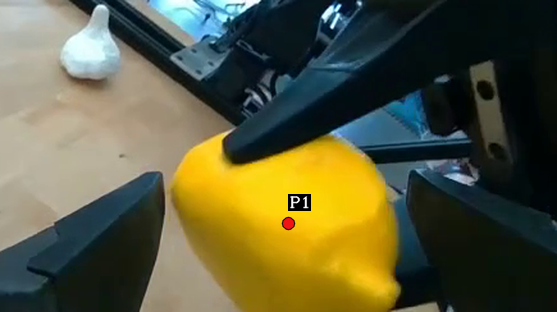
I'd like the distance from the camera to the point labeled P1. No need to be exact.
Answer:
~9 centimetres
